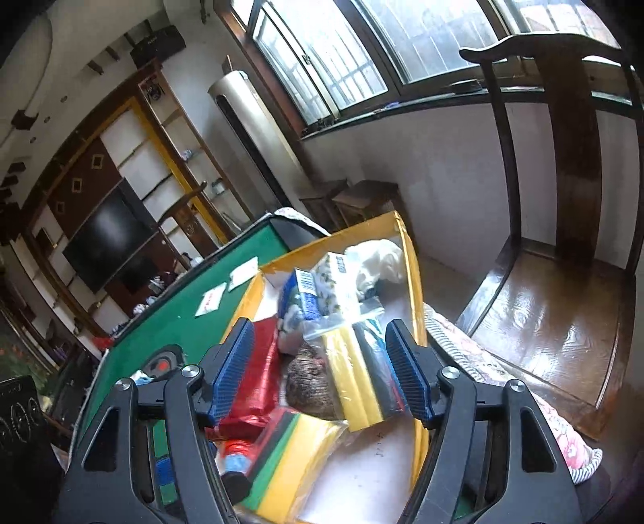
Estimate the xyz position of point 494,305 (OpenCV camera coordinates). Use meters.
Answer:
(0.393, 0.093, 0.447)

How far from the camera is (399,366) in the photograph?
3.67 inches

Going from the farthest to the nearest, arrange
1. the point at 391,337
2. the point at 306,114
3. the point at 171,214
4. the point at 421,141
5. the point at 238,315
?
the point at 306,114
the point at 171,214
the point at 421,141
the point at 238,315
the point at 391,337

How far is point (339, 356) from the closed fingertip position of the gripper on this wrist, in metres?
0.052

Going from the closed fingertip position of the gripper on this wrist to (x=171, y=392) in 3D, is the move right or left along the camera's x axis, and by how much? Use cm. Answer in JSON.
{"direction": "left", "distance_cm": 4.7}

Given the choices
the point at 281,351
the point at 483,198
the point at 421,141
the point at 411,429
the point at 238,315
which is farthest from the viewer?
the point at 421,141

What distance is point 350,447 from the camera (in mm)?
147

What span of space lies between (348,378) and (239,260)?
516 mm

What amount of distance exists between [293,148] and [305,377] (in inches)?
87.19

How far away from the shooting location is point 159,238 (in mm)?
2198

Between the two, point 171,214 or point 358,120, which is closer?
point 358,120

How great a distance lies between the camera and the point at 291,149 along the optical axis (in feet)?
6.645

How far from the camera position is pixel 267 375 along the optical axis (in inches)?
7.62

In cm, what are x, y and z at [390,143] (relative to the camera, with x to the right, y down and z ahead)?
(33.6, -55.8, 102.9)

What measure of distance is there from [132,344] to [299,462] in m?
0.751

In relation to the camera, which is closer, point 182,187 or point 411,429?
point 411,429

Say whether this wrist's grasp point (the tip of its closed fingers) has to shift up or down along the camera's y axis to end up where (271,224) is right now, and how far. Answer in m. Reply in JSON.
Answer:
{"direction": "up", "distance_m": 0.150}

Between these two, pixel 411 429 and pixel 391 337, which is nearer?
pixel 391 337

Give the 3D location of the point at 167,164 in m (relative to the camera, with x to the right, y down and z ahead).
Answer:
(-1.465, -0.961, 1.956)

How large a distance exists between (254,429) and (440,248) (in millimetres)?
1268

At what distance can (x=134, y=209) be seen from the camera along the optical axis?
1.922 metres

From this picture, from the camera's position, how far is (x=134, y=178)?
1.901m

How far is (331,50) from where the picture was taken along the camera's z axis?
110.1 centimetres

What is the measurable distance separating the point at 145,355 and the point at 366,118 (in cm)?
125.4

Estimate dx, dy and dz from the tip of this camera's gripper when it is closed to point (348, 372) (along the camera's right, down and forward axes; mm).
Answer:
(20, 39, 31)

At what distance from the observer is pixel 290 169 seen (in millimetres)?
2045

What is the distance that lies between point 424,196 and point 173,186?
2241mm
